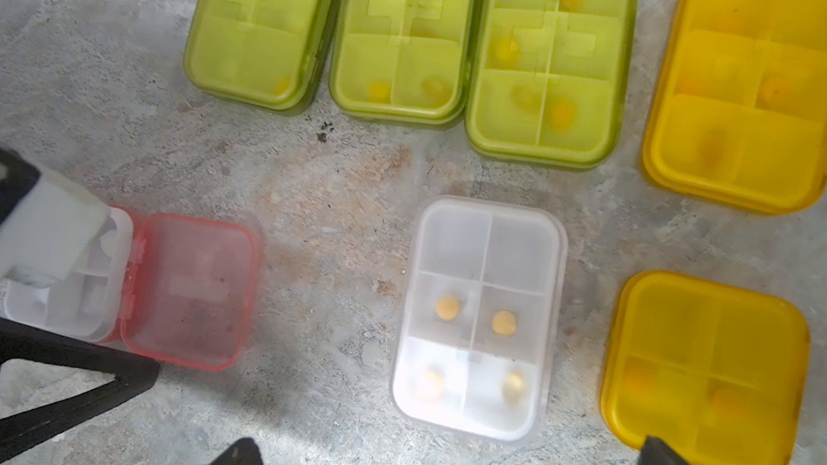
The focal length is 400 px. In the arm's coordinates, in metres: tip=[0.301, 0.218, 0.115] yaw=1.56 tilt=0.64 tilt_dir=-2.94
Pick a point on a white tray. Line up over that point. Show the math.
White tray: pixel (92, 300)
Going straight down, the gripper lands at: (474, 383)
Gap right in the picture: about -0.215 m
Gap up in the picture: about 0.031 m
Picture right, in the arm's axes = (cos(yaw), sin(yaw)) = (cos(1.56), sin(1.56)) = (0.011, 1.000)
Picture up, in the arm's axes = (-sin(yaw), cos(yaw)) = (-1.000, 0.011)
Move = gap right * picture right + gap up * picture up = -0.215 * (0.011, 1.000) + 0.031 * (-1.000, 0.011) = (-0.033, -0.215) m
New position = tip + move = (0.301, 0.218) + (-0.033, -0.215) = (0.268, 0.003) m
Distance to move = sqrt((-0.033)^2 + (-0.215)^2) = 0.218 m
Lined up before the move (within 0.02 m)? 0.218 >= 0.02, so no
